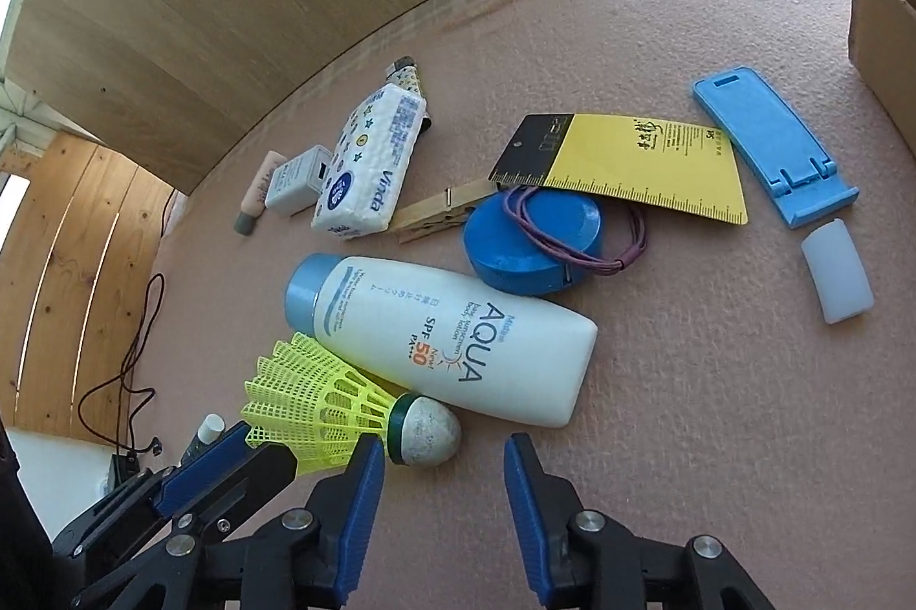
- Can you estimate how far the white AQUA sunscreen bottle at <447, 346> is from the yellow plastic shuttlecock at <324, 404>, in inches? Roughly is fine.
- About 2 in, straight-line.
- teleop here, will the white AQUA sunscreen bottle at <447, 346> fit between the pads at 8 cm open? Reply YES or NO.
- YES
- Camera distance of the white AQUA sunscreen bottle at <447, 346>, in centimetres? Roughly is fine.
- 13 cm, roughly.
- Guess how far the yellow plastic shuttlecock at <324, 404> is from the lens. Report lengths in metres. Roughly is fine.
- It's about 0.14 m away.
